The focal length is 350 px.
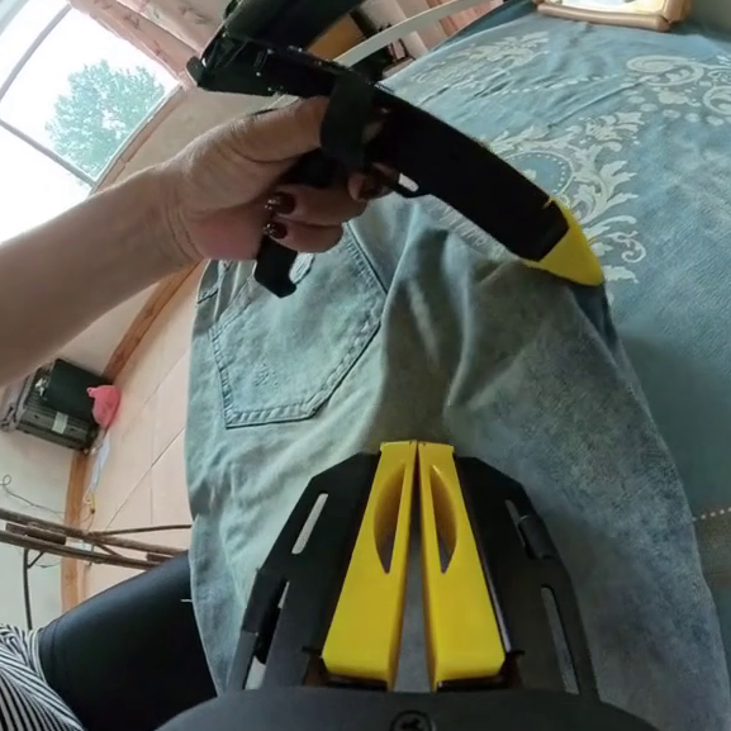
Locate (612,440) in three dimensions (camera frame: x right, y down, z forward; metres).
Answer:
(0.137, 0.035, 0.164)

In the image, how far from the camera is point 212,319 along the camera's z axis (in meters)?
0.526

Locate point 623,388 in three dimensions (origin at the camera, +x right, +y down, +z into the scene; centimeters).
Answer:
(14.5, 0.6, 16.8)

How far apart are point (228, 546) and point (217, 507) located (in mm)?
51

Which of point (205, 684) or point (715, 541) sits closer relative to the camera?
point (715, 541)

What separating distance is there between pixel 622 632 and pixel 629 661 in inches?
0.68

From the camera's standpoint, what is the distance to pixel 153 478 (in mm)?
2213

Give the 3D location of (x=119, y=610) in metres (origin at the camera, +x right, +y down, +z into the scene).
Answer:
(-0.315, 0.266, 0.307)

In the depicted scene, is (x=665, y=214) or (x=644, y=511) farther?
(x=665, y=214)

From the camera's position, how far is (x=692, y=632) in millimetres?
87

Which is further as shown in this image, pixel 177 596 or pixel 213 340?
pixel 213 340

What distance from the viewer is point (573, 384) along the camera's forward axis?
19.6 cm

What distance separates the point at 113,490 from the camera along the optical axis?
276.3cm

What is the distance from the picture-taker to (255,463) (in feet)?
1.104

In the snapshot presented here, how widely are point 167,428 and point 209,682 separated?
97.32 inches

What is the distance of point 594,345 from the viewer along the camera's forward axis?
0.190 meters

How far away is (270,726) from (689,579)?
0.191m

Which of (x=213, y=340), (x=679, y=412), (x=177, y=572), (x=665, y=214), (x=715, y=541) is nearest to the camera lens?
(x=715, y=541)

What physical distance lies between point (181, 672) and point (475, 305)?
1.518 feet

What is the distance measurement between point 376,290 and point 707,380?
30.4cm

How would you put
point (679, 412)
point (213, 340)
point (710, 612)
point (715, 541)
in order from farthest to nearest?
point (213, 340) → point (679, 412) → point (715, 541) → point (710, 612)

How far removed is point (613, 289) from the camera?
0.238m

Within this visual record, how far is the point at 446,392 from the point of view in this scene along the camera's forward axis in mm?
262
